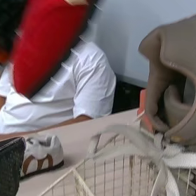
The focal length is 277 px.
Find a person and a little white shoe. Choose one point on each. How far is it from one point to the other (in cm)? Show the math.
Person: pixel (88, 88), depth ≈ 93.4 cm
Little white shoe: pixel (43, 153), depth ≈ 52.1 cm
Offset across the image ≈ 17.8 cm
Depth offset = 93.4 - 52.1 = 41.3 cm
Total distance = √(offset across the image² + depth offset²) = √(17.8² + 41.3²) = 45.0 cm
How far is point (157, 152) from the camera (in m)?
0.239
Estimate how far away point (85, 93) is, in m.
0.935
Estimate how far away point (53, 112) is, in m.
0.974
